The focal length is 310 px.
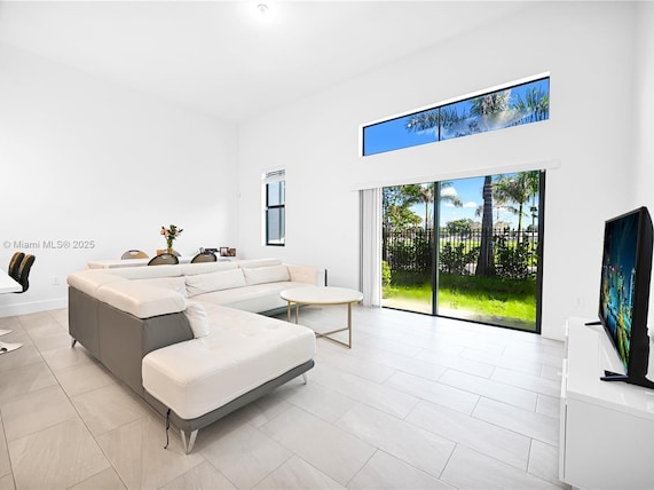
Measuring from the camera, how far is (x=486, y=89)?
3839 millimetres

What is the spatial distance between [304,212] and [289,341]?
3.93m

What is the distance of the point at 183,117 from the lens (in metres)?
5.95

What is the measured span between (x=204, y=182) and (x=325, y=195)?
2765mm

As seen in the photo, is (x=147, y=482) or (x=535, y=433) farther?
(x=535, y=433)

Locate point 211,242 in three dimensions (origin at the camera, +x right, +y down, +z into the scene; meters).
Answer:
(-2.52, -0.06, 6.50)

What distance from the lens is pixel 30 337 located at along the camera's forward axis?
3.16m

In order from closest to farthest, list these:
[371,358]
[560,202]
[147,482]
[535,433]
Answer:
[147,482], [535,433], [371,358], [560,202]

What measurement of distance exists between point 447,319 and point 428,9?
3.71 metres

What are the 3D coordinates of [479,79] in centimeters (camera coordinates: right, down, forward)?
(186, -204, 386)

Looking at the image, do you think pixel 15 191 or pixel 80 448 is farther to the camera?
pixel 15 191

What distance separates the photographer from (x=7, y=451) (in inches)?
58.8

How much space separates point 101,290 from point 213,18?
129 inches

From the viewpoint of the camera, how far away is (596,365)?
1613 millimetres

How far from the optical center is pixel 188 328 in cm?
196

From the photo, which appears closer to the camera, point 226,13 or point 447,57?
point 226,13

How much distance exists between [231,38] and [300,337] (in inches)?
153

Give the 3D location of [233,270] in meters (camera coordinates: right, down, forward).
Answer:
(-1.27, 0.35, 4.06)

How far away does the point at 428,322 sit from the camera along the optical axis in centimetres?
402

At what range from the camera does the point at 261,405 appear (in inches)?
78.3

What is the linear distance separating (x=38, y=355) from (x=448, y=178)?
481cm

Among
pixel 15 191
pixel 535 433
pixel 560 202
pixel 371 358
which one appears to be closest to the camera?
pixel 535 433

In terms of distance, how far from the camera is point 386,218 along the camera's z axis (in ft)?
16.3
